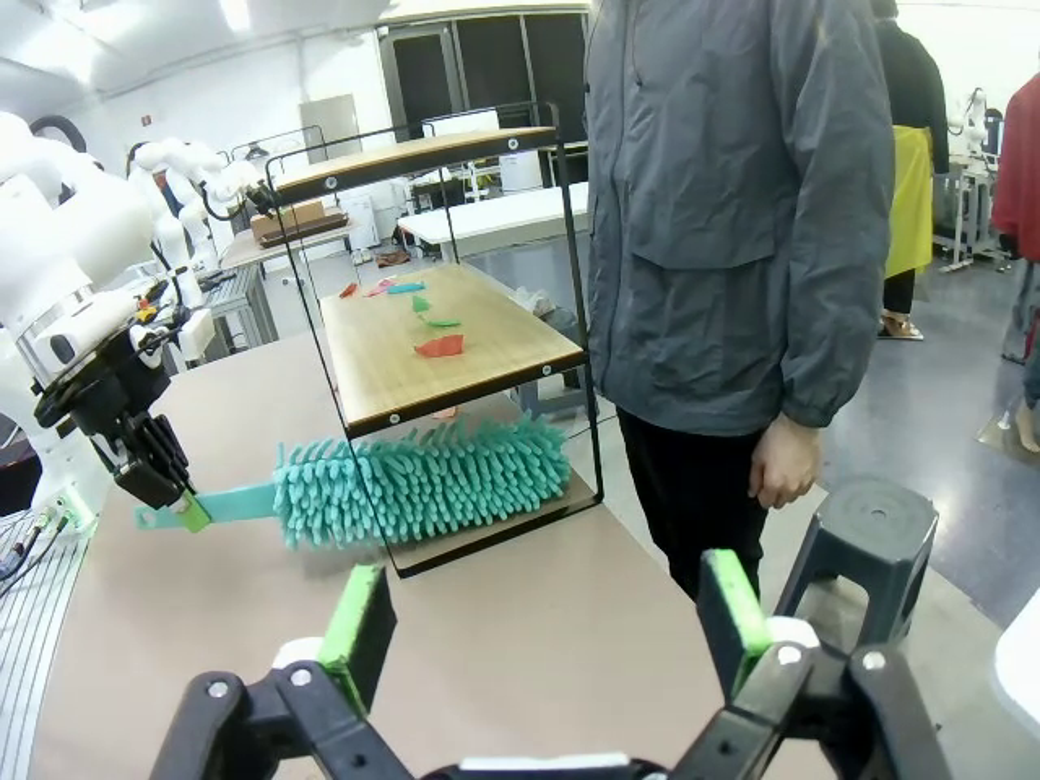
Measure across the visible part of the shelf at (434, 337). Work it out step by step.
Actual span ≈ 20.1 cm
Endpoints: (334, 369), (526, 309)
Span in the image = √((526 − 334)² + (369 − 309)²) = 201 px
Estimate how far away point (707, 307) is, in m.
0.591
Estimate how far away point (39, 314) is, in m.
0.336
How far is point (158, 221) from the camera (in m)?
1.946
